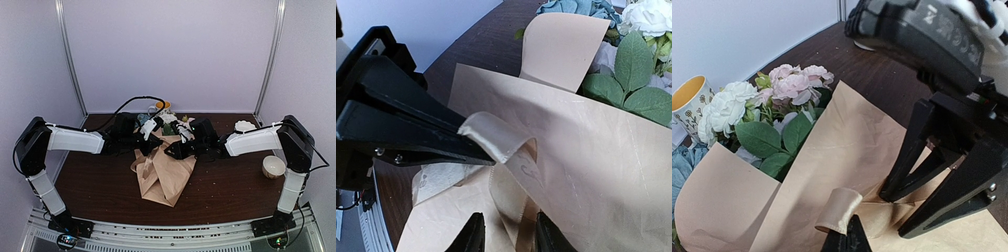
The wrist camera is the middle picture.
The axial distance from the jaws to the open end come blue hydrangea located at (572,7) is 16.3 centimetres.
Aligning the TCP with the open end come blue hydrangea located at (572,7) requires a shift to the right.
